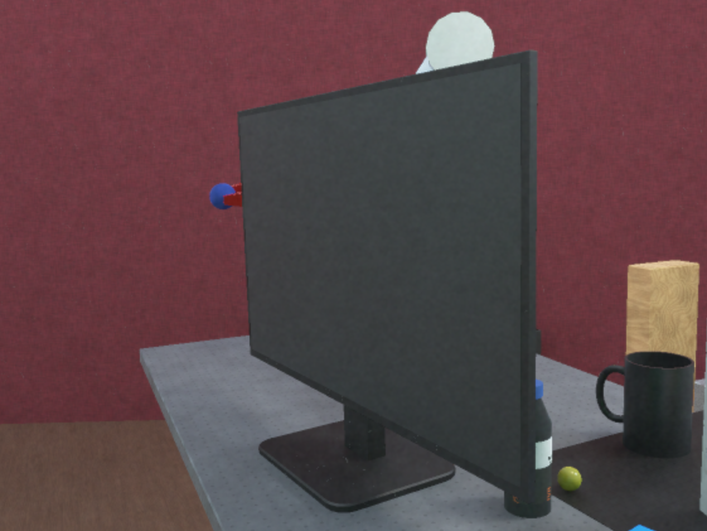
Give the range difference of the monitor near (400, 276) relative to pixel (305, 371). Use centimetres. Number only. -21.5
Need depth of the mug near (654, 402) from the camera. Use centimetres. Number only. 83.2
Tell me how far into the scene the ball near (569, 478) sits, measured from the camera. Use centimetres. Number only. 75.3
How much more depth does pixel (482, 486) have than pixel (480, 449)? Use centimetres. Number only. 14.5
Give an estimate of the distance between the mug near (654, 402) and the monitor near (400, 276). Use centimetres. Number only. 36.2
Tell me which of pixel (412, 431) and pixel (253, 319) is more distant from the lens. pixel (253, 319)
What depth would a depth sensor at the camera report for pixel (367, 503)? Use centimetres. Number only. 74.4
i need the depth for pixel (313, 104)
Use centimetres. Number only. 84.8
